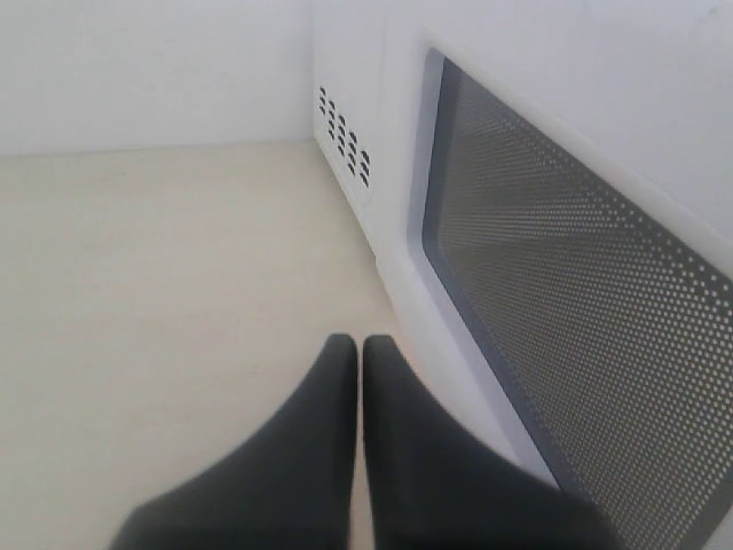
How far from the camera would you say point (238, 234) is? about 488 mm
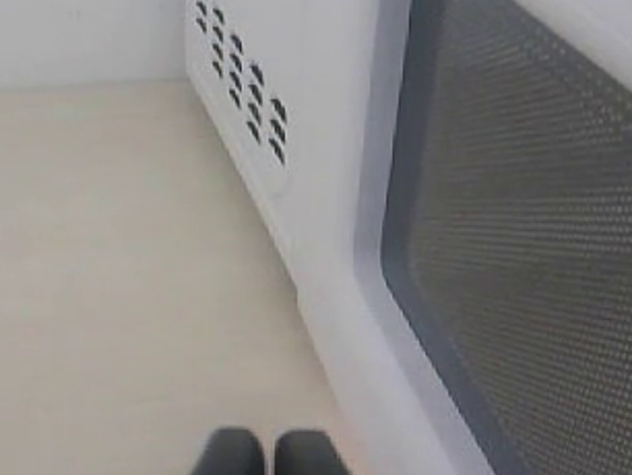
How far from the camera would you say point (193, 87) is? about 652 mm
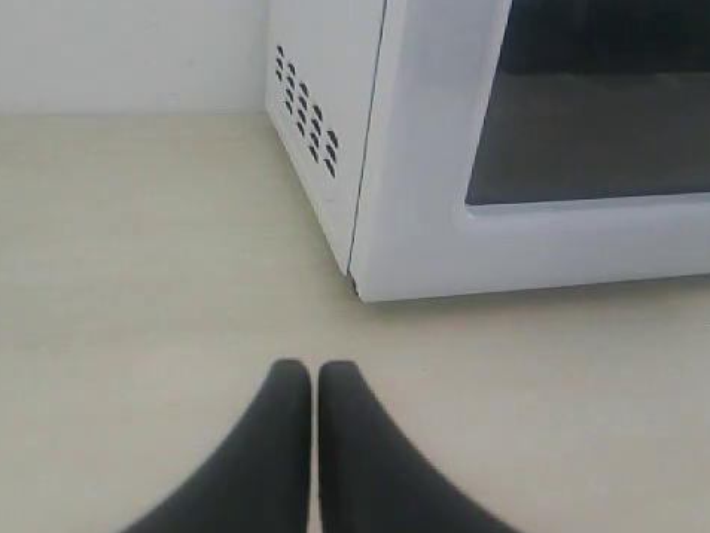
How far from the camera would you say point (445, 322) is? about 434 mm
